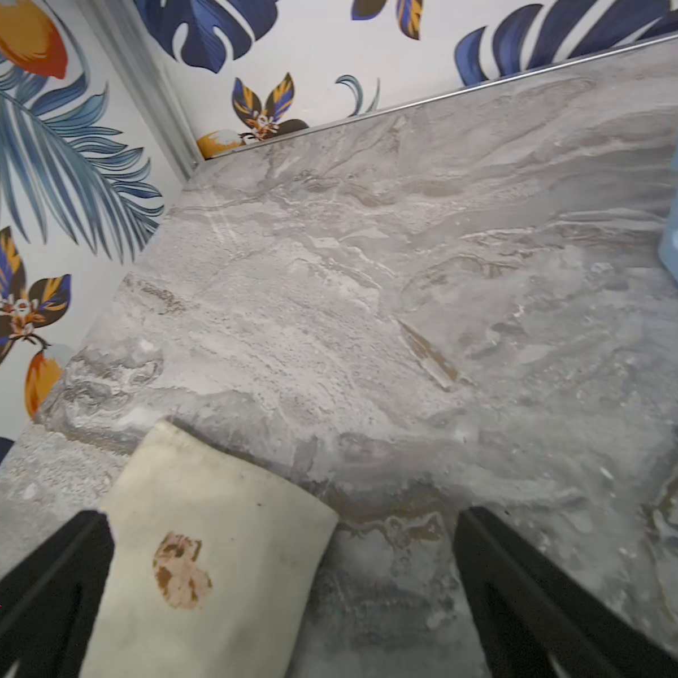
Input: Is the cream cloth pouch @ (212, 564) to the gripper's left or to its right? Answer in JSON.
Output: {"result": "left"}
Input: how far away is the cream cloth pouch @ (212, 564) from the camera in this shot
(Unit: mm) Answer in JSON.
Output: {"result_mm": 168}
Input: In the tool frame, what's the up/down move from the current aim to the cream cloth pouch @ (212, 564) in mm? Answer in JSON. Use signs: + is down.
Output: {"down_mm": 78}
